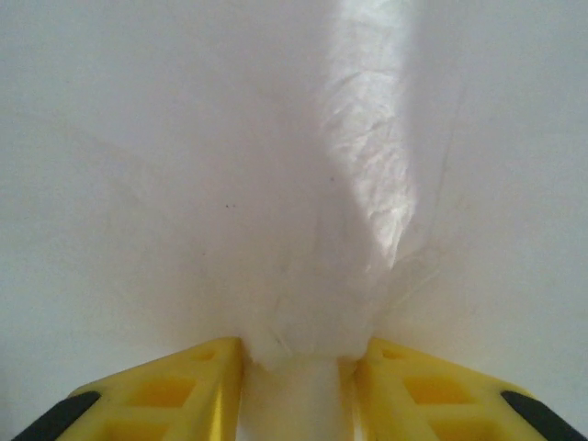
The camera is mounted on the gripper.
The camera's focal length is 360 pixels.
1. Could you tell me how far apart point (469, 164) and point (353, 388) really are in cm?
~5.8cm.
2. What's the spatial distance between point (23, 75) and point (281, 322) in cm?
~7.5cm.
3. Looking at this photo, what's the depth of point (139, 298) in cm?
~8.7cm.
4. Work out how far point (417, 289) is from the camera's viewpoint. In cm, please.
~8.8cm.
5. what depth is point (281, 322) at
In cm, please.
~8.1cm.
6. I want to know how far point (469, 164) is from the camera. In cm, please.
~8.0cm.
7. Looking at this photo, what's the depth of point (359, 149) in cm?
~7.9cm.
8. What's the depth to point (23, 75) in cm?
~7.4cm.
